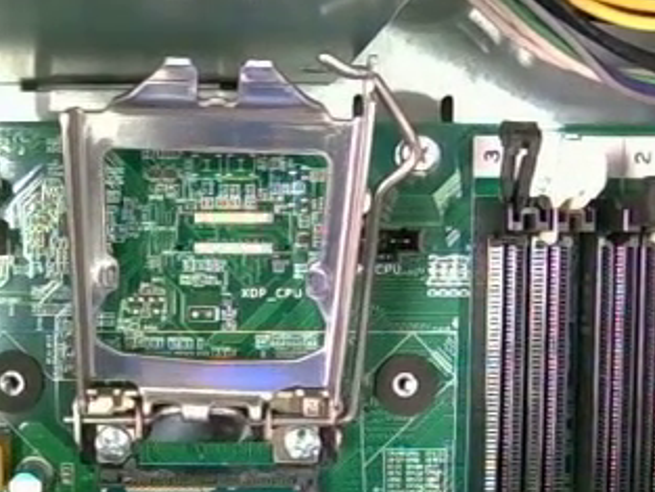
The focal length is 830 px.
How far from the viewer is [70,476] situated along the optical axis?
0.152 meters

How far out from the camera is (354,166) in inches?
5.10

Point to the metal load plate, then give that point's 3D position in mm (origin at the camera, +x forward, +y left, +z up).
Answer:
(212, 252), at (156, 22, -1)

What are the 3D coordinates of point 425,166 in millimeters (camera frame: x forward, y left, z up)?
(160, -18, 15)

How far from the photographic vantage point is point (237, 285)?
0.515 ft

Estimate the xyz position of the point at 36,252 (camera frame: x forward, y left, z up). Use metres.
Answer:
(0.151, 0.055, -0.001)

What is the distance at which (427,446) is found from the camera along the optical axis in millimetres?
163

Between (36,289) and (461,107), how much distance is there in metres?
0.091

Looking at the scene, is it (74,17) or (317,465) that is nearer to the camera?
(74,17)

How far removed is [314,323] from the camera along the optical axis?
0.522 feet

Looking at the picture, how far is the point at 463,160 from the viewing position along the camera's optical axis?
16.3 cm

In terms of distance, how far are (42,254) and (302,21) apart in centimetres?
6.7

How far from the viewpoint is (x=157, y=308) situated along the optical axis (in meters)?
0.154

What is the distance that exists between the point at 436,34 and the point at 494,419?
76 mm

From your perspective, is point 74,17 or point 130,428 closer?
point 74,17

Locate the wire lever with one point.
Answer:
(398, 120)

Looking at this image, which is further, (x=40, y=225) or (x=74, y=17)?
(x=40, y=225)

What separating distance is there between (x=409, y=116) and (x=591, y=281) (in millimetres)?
47

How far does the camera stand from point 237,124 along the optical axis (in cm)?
12.7
